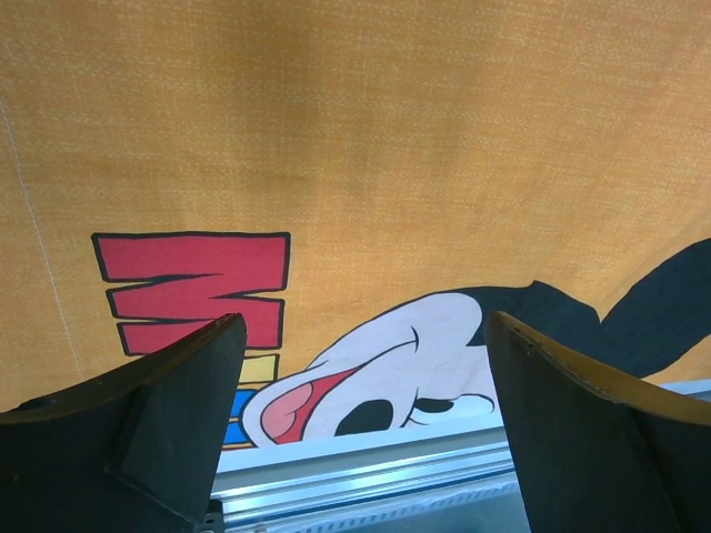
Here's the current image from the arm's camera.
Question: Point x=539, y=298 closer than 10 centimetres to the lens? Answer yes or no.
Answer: no

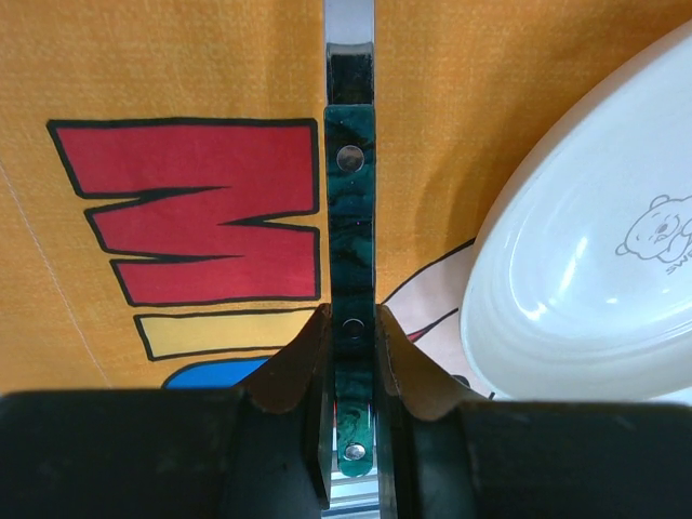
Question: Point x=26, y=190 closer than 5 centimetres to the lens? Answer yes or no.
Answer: no

